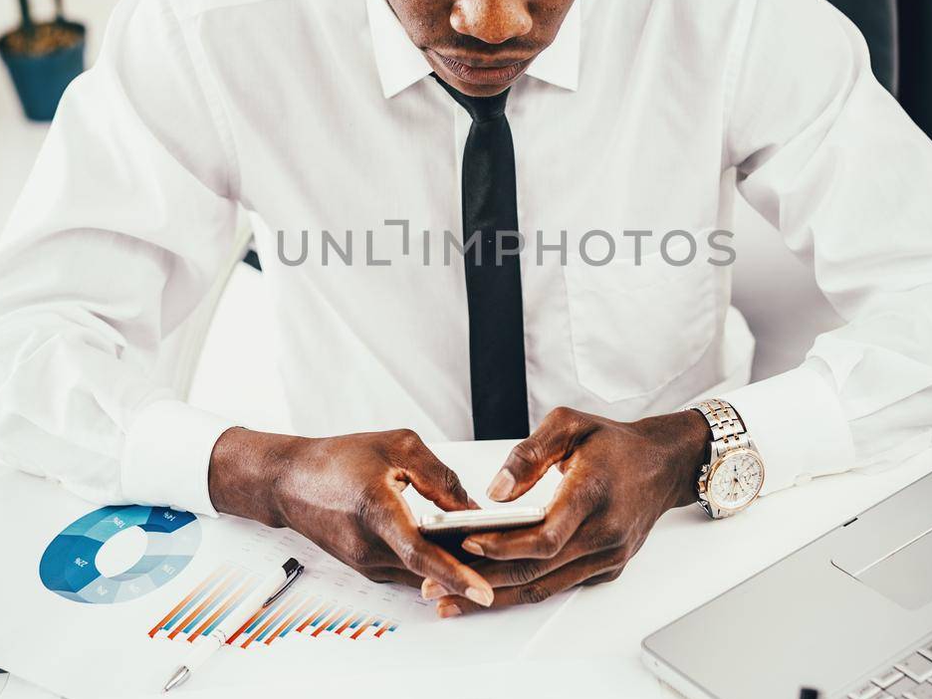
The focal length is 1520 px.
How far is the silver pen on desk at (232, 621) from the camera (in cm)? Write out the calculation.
Opposite edges: (161, 689), (301, 564)
Actual size ~ 12.2 cm
Apparent size = sqrt((301 - 161)**2 + (689 - 564)**2) = 188 px
Depth = focal length * actual size / apparent size = 1520 * 12.2 / 188 = 98.6 cm
